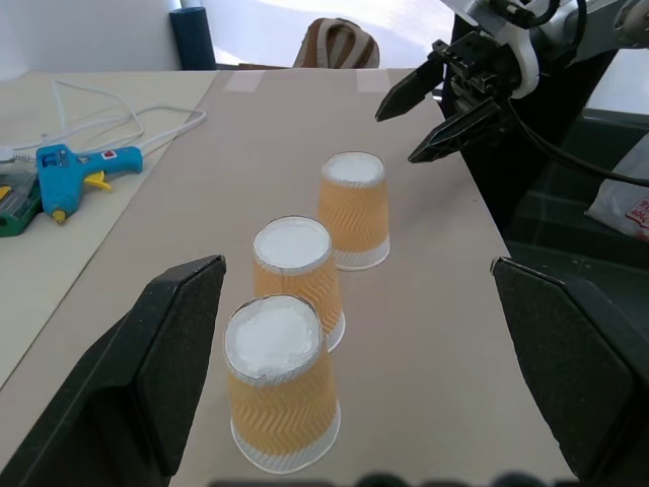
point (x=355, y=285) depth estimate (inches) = 13.4
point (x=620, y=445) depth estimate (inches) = 2.5
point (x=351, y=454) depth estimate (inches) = 9.2
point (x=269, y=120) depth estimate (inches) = 23.4
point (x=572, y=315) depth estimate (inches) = 2.8
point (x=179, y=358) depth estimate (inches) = 2.9
